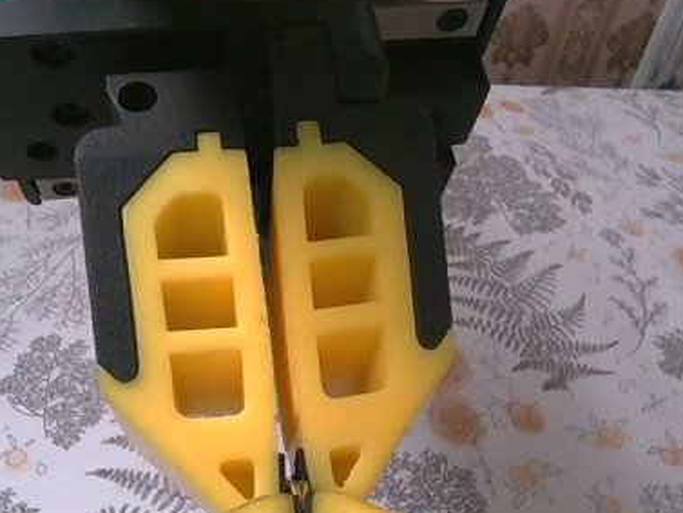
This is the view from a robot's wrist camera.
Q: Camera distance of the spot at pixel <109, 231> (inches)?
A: 4.1 in
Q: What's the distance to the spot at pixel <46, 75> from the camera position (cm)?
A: 11.6 cm
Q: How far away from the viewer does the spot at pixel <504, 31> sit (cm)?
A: 76.8 cm
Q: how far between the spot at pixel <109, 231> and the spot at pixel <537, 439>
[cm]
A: 31.6 cm
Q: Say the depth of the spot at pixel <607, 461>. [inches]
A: 14.5 in
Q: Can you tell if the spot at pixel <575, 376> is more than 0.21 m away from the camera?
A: yes
